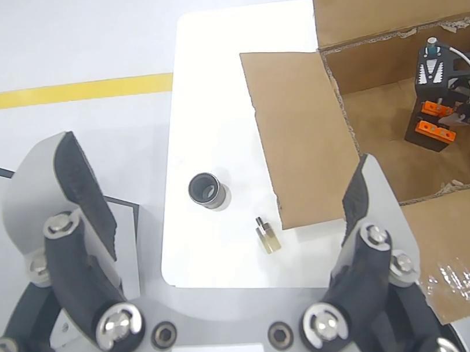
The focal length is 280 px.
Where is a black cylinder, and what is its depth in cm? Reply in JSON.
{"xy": [208, 192], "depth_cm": 44.7}
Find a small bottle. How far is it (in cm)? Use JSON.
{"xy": [268, 238], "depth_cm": 46.5}
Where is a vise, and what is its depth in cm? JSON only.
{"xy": [427, 129], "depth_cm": 42.8}
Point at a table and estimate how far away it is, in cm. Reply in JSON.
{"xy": [227, 71], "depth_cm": 59.1}
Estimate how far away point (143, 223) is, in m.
1.119
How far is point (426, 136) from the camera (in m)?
0.441
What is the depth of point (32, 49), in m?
1.488
